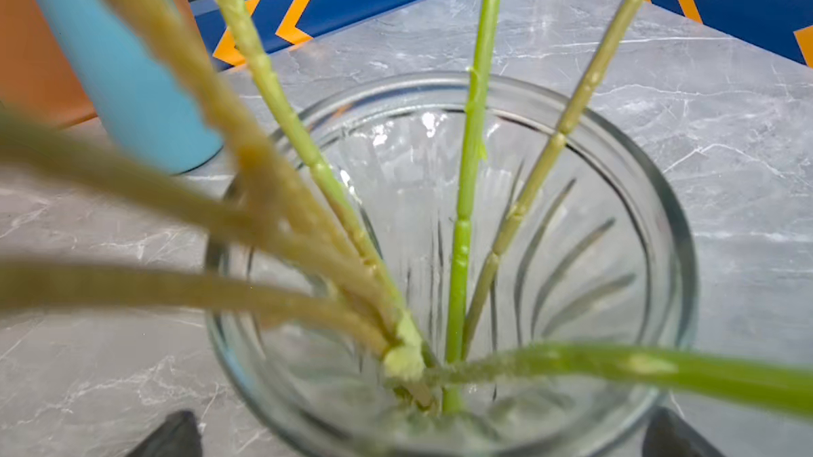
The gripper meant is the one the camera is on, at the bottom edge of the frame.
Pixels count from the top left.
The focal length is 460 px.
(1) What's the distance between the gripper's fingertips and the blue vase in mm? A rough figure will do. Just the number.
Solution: 373
